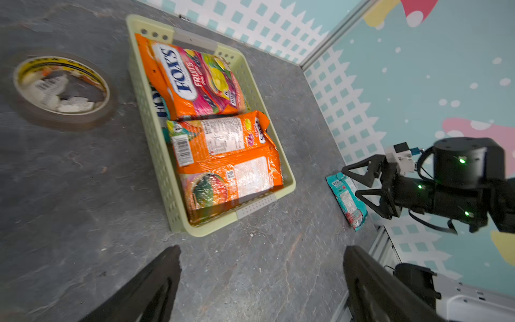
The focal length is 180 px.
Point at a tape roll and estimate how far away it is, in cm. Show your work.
Position in the image: (81, 67)
Opposite edges: (50, 127), (66, 53)
Span in pixels = sqrt((66 - 50)^2 + (127 - 53)^2) = 76 px
Actual span: about 9.8 cm
Depth = focal length * actual span / span in pixels = 180 * 9.8 / 76 = 23.2 cm
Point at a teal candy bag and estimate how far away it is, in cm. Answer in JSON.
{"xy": [342, 186], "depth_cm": 58.2}
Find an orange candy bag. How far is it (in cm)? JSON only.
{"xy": [226, 150], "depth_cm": 26.2}
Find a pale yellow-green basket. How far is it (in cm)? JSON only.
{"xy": [153, 29], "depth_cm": 27.1}
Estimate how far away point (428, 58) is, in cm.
57.5
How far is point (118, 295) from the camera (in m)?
0.063
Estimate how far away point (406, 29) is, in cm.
60.6
